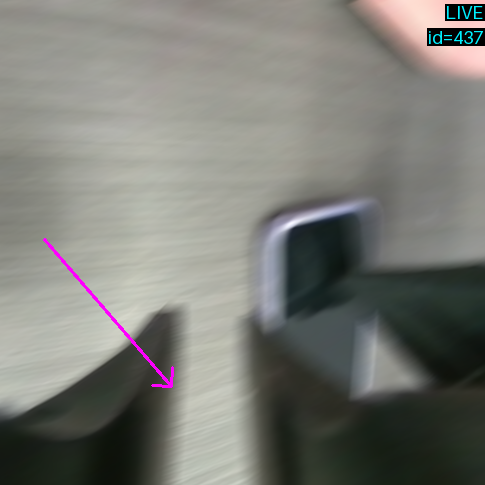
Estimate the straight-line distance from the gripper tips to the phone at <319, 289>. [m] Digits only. 0.135
